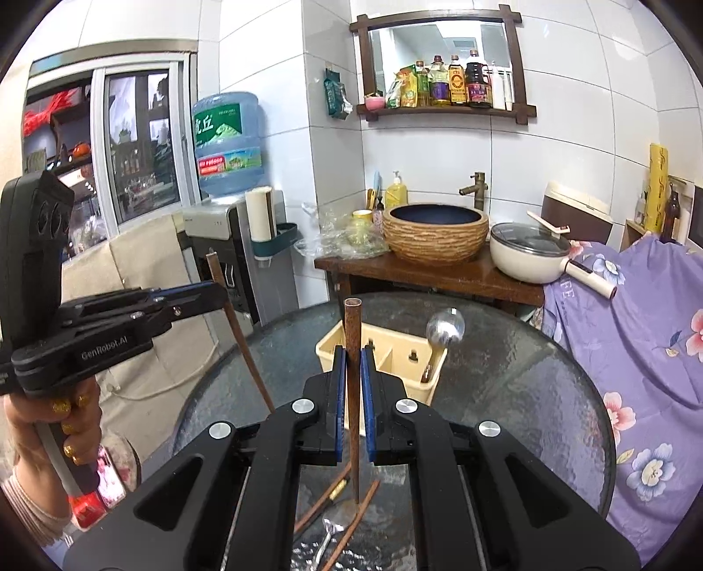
**Is the spot at 190,372 at less than 46 centimetres from the camera? (Y/N)**
N

**Not the pixel distance, the real one: how far is the spot at 190,372 from the spot at 564,278?**
152.6 centimetres

**Who is nearer to the camera, the spot at 535,262 or the spot at 239,107?**
the spot at 535,262

**So how far away from us is the spot at 331,97 in this picture?**
83.5 centimetres

